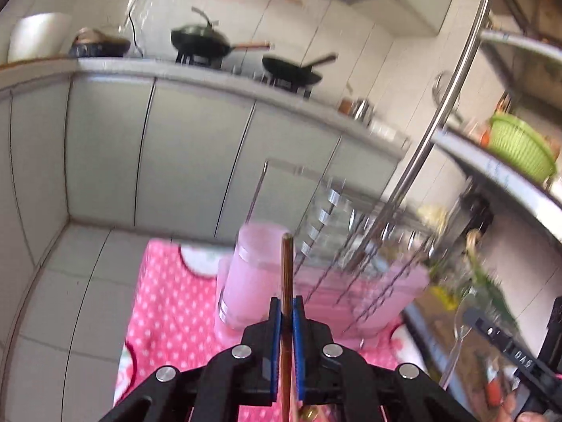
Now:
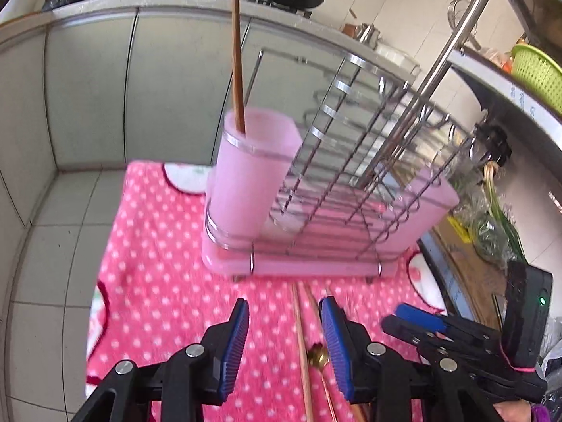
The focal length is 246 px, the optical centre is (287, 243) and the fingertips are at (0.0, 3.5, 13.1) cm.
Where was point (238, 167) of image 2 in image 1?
[246, 273]
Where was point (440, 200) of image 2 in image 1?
[411, 285]
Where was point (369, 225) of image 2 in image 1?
[353, 307]
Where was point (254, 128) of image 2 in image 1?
[259, 242]
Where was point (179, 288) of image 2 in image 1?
[195, 355]
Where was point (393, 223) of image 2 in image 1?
[371, 306]
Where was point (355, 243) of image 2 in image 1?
[341, 322]
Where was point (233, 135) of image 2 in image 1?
[243, 246]
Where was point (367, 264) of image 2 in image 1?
[350, 339]
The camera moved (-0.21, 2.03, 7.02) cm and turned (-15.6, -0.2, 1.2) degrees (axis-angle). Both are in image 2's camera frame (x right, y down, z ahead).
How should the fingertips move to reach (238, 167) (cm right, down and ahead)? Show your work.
Same point in image 1: (246, 273)
Lens distortion: too large to triangulate
Depth by eye ≈ 17.1 cm
Right of the camera ≈ -3.5 cm
Down from the camera ≈ -5.5 cm
Offset = (right, down, depth) − fingertips = (-3.5, -5.5, 17.1) − (0.0, 3.5, 13.1) = (-3.5, -9.0, 4.0) cm
Between the fingers? no
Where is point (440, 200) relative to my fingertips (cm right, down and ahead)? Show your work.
Same point in image 1: (411, 285)
Lens distortion: too large to triangulate
Depth by eye ≈ 23.1 cm
Right of the camera ≈ 17.1 cm
Down from the camera ≈ -4.8 cm
Offset = (right, down, depth) − fingertips = (17.1, -4.8, 23.1) − (0.0, 3.5, 13.1) = (17.1, -8.3, 10.0) cm
Between the fingers? no
